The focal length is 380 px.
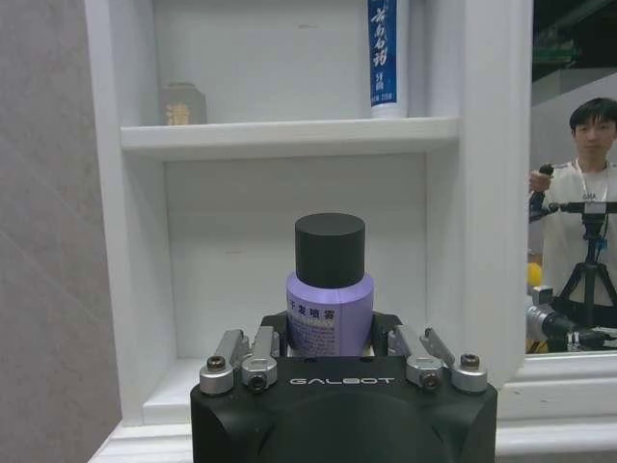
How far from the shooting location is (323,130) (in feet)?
0.960

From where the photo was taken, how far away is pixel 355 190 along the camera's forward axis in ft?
1.276

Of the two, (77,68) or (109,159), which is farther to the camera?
(77,68)

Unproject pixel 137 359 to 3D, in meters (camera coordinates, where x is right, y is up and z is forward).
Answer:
(-0.143, -0.101, 0.311)

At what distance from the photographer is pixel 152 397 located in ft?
1.072

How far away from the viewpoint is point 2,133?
1.251 ft

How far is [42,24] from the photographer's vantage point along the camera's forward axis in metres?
0.372

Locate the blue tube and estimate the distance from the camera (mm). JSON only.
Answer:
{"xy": [383, 53], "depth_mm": 322}

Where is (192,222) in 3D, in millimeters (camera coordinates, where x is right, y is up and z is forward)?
(-121, 15, 389)

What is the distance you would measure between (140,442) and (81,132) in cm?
30.0

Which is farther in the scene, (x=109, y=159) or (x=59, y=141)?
(x=59, y=141)

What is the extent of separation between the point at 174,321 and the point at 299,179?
0.196 meters

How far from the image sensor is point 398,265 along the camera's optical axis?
1.299 feet

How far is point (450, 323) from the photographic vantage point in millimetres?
333

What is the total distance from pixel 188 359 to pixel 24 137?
0.282 metres

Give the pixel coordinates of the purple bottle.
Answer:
(328, 302)

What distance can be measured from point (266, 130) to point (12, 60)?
0.290m

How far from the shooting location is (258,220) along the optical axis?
391 millimetres

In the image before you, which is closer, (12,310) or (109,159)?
(109,159)
